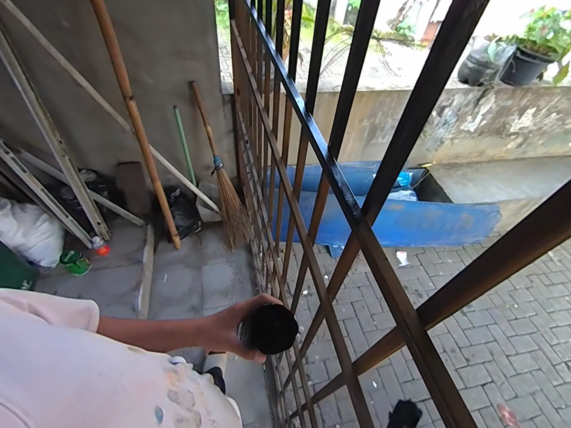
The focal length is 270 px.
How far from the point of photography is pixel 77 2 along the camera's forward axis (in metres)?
1.080

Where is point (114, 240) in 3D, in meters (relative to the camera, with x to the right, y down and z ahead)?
(-1.016, 0.159, 1.604)

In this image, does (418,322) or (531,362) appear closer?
(418,322)

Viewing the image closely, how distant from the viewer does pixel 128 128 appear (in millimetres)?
1291

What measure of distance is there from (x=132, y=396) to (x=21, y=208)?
5.426ft

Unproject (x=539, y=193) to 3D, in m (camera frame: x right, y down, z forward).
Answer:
(1.955, -0.155, 2.079)

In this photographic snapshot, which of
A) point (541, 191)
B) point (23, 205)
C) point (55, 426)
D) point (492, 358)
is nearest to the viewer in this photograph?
point (55, 426)

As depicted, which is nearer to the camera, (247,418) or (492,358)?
(247,418)

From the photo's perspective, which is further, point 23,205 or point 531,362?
point 531,362

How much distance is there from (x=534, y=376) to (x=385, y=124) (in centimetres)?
185.8

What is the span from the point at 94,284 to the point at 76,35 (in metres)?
1.169

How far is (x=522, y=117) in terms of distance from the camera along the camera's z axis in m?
2.058

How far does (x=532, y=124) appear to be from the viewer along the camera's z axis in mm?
2110

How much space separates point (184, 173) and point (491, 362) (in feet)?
7.329

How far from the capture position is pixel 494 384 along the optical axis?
5.265 feet

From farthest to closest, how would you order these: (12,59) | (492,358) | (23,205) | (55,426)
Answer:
(492,358) > (23,205) > (12,59) > (55,426)

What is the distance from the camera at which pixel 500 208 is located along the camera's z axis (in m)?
2.078

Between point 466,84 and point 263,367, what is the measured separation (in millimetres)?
2122

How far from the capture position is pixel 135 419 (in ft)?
0.811

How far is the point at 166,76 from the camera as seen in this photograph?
134.9 centimetres

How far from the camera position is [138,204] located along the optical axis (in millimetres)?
1740

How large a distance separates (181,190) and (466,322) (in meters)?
2.152

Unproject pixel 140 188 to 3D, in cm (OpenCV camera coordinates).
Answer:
(-92.3, -16.2, 171.9)
